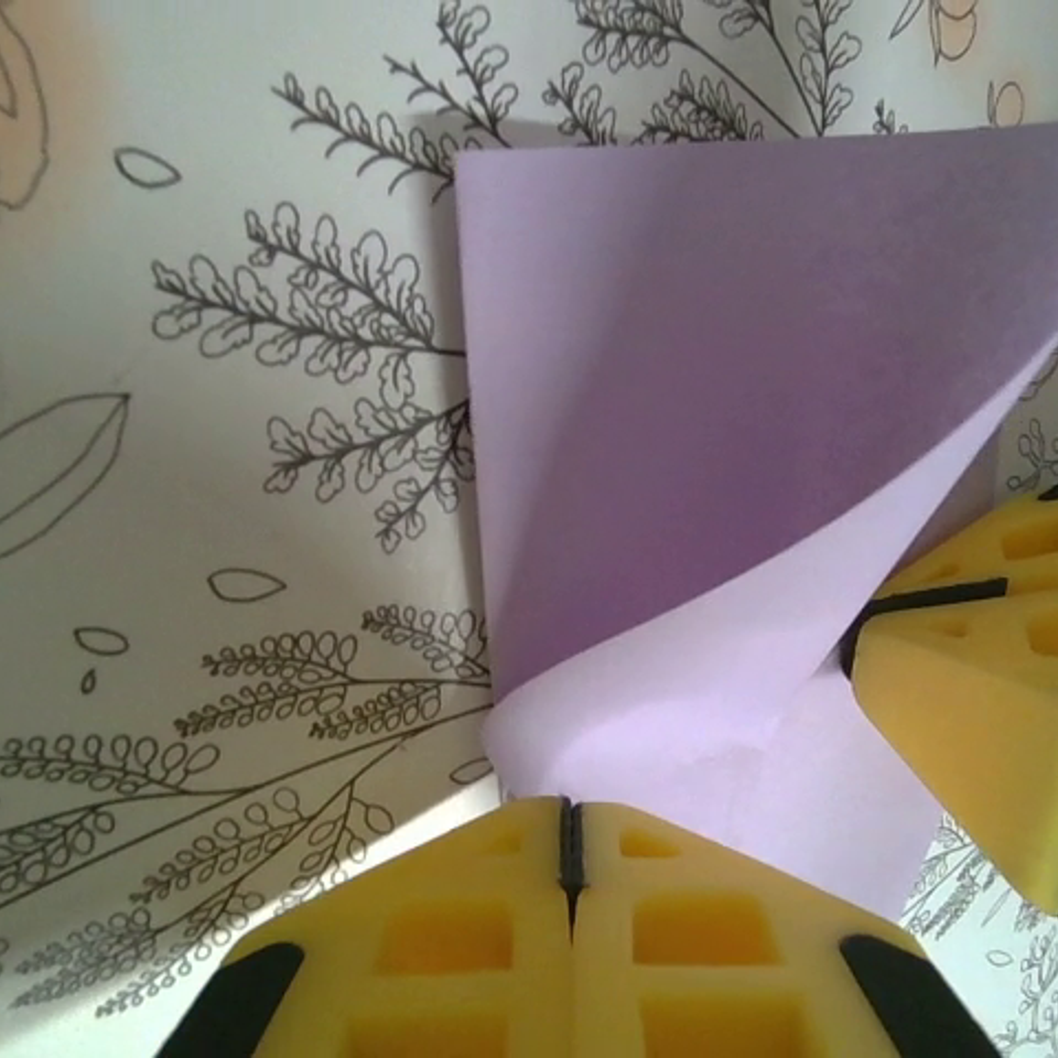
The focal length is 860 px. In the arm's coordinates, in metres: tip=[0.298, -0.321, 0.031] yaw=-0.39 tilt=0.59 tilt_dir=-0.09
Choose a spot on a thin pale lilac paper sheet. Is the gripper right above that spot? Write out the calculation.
Thin pale lilac paper sheet: at (750, 351)
Spot straight below the gripper: (505, 783)
Error right in the picture ≈ 0.021 m
Error up in the picture ≈ 0.052 m
Picture right, in the arm's axes = (cos(yaw), sin(yaw)) = (cos(-0.39), sin(-0.39)) = (0.925, -0.380)
Picture up, in the arm's axes = (-sin(yaw), cos(yaw)) = (0.380, 0.925)
Move = error right × picture right + error up × picture up = 0.021 × (0.925, -0.380) + 0.052 × (0.380, 0.925) = (0.039, 0.040) m
Target = tip + move = (0.298, -0.321) + (0.039, 0.040) = (0.337, -0.281) m
Length of the move = √(0.039² + 0.040²) = 0.056 m
Lined up (within 0.02 m)? 0.056 ≥ 0.02, so no
